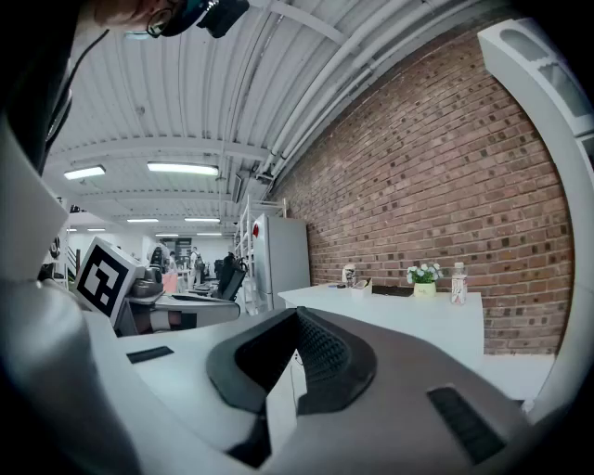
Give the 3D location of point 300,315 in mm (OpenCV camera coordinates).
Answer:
(2, 57, 96)

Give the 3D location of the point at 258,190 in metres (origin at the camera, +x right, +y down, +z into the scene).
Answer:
(-0.839, -1.029, 2.861)

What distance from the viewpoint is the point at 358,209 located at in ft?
3.616

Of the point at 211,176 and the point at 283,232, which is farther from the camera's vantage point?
the point at 211,176

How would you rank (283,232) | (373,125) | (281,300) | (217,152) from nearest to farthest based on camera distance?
(373,125) < (281,300) < (283,232) < (217,152)

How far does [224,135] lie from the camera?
1552 millimetres

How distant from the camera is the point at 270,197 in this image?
3.075 meters

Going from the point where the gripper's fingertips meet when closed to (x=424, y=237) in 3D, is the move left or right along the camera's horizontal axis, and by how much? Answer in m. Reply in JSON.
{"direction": "right", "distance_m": 0.761}

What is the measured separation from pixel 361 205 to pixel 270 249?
3.104 ft

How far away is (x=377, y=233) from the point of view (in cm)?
95.9

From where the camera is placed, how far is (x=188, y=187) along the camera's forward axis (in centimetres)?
285.4

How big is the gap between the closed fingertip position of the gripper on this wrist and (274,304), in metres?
1.395

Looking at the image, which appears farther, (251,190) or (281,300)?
(251,190)

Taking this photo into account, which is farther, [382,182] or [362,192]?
[362,192]

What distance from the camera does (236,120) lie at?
147.7cm

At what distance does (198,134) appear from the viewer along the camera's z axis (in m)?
1.557

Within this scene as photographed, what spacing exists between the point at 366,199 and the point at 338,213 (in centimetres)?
32.5

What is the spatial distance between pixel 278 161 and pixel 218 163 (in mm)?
1252

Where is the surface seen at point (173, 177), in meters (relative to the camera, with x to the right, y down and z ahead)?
(-2.730, -1.340, 2.337)

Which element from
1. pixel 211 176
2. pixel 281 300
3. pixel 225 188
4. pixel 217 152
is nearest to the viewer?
pixel 281 300

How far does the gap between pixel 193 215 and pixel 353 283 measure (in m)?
4.928

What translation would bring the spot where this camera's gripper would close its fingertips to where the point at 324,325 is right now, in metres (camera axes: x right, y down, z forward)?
(0.023, 0.001, -0.028)

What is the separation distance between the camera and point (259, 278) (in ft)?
5.108

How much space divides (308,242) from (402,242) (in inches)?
43.52

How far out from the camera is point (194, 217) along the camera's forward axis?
3575 millimetres

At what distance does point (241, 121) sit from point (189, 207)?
3295 mm

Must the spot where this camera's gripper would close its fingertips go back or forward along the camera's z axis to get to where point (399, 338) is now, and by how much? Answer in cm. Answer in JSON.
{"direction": "back", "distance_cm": 5.0}
